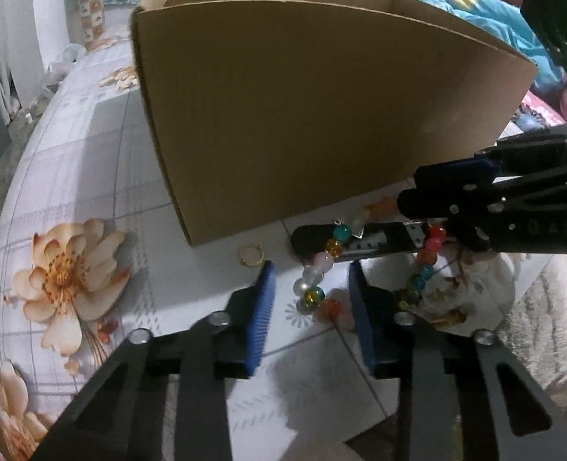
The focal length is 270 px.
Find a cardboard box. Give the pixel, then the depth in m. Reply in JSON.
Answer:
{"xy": [310, 110], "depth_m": 0.098}

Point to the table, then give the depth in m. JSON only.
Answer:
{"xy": [90, 167], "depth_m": 0.162}

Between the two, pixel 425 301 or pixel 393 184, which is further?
pixel 393 184

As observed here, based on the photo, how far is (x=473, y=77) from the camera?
4.27 inches

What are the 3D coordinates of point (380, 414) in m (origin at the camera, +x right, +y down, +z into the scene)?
(0.040, 0.085, 0.097)

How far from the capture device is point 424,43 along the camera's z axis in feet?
0.269

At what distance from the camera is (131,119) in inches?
7.79

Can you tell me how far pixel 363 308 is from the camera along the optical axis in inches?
3.53

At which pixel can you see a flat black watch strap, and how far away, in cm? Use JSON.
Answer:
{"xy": [368, 241], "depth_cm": 14.7}

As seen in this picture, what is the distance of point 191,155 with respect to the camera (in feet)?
0.313

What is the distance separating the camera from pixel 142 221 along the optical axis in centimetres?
14.4

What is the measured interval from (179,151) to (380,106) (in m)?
0.089

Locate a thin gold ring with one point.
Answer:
(250,255)

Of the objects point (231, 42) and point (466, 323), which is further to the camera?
point (466, 323)

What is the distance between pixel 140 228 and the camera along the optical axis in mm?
142

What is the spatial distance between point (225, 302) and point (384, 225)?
0.325 feet

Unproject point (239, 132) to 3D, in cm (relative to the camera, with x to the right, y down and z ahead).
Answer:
(-1.7, -3.6, 9.5)

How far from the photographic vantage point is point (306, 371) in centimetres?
10.9

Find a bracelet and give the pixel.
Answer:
[324,270]

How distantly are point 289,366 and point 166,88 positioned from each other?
0.117 m

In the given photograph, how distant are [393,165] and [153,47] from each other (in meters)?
0.148

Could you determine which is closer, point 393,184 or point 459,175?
point 459,175
